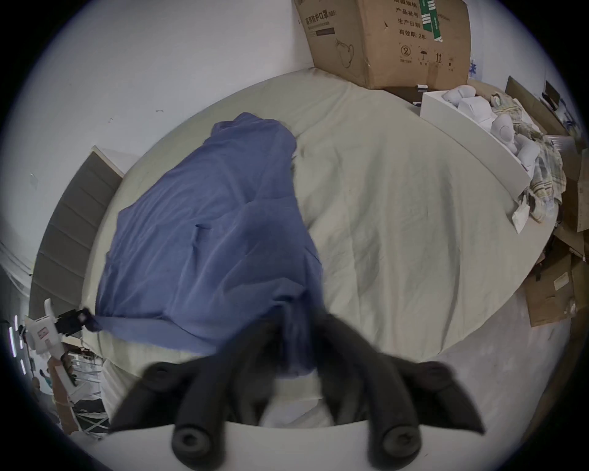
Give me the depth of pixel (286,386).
approximately 13.6 centimeters
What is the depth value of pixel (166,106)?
approximately 65.0 centimeters
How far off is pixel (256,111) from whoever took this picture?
approximately 44.0 centimeters
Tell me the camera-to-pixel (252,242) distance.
approximately 21.8 centimeters
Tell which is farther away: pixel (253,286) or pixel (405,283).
pixel (253,286)
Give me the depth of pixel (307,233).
approximately 20.6 centimeters
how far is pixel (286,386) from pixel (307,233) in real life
approximately 17.5 centimeters
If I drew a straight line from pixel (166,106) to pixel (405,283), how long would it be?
approximately 128.6 centimeters
